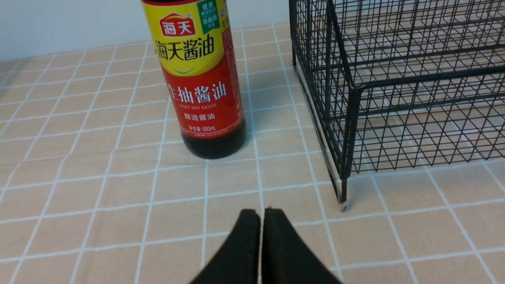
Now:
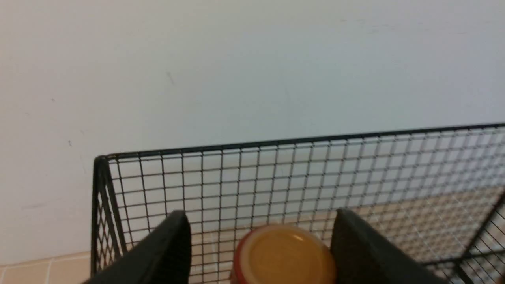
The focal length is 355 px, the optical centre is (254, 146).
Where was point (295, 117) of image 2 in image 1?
out of view
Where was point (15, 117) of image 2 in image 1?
out of view
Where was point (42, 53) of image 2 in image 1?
out of view
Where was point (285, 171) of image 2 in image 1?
out of view
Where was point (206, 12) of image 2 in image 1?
out of view
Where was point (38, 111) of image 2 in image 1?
out of view
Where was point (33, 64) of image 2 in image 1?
out of view
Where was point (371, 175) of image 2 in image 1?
out of view
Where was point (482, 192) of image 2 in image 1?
out of view
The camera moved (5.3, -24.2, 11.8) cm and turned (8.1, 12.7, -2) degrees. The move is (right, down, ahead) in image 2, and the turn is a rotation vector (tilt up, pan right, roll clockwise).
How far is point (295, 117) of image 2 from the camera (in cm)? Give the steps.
In image 1: out of view, so can't triangulate
Depth ≈ 41.1 cm
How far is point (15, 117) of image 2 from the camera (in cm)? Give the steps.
In image 1: out of view, so can't triangulate
Depth ≈ 32.9 cm
